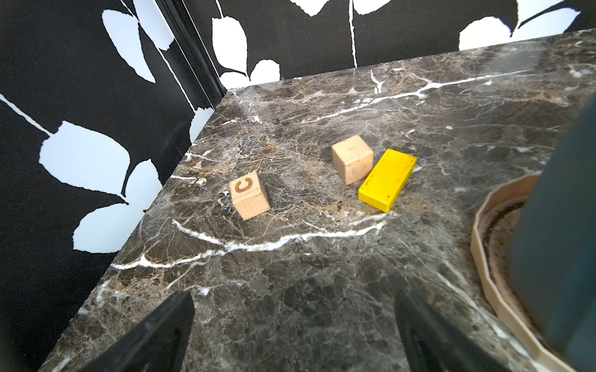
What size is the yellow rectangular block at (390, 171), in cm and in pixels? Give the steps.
Actual span ~ 5.8 cm
Endpoints: (371, 205), (402, 153)
Apparent span = sqrt((402 - 371)**2 + (205 - 153)**2) = 61 px
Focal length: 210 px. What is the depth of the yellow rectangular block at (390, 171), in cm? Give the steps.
Distance from the camera = focal length * actual span / apparent span = 210 * 5.8 / 61 = 20.0 cm
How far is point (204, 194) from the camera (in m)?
0.257
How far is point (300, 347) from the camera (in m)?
0.140
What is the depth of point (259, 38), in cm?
38.2
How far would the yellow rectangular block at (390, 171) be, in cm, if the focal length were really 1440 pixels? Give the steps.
Distance from the camera = focal length * actual span / apparent span = 1440 * 5.8 / 61 = 136.9 cm
